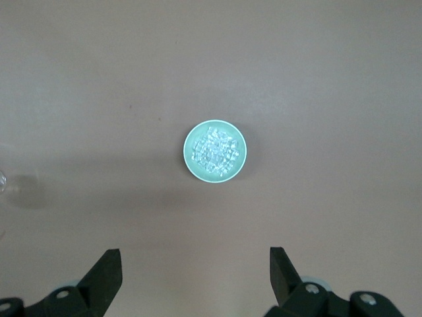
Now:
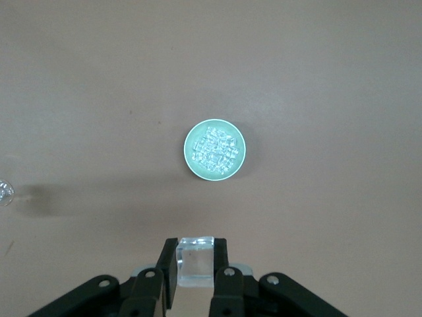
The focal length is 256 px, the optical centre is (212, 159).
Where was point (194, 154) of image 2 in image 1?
[194, 154]
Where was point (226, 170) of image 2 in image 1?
[225, 171]
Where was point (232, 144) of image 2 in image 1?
[233, 146]
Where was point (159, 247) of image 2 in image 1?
[153, 244]
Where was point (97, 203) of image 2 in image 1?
[92, 198]
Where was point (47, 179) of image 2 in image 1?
[42, 170]
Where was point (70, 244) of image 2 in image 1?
[63, 237]
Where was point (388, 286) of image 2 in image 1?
[377, 292]
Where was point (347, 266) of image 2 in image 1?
[339, 271]
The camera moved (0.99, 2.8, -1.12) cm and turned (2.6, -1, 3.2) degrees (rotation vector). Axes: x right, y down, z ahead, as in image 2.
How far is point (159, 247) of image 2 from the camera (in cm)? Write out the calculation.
Match in image 1: (153, 244)
Lens distortion: small
With the camera's turn undone = (153, 244) rotated by (-2.6, 1, -3.2) degrees = (162, 260)
Shift in y = 260 - 247 = 13 px
Pixels from centre = 260 - 159 = 101 px
Depth = (focal length * move down - pixels from centre * move ahead) / shift = (256 * 2.8 - 101 * (-1.12)) / 13 = (716.8 - (-113.12)) / 13 = 829.92 / 13 = 63.8 cm
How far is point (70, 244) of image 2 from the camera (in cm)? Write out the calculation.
Match in image 1: (63, 237)
Lens distortion: small
With the camera's turn undone = (63, 237) rotated by (-2.6, 1, -3.2) degrees = (72, 257)
Shift in y = 257 - 244 = 13 px
Pixels from centre = 257 - 159 = 98 px
Depth = (focal length * move down - pixels from centre * move ahead) / shift = (256 * 2.8 - 98 * (-1.12)) / 13 = (716.8 - (-109.76)) / 13 = 826.56 / 13 = 63.6 cm
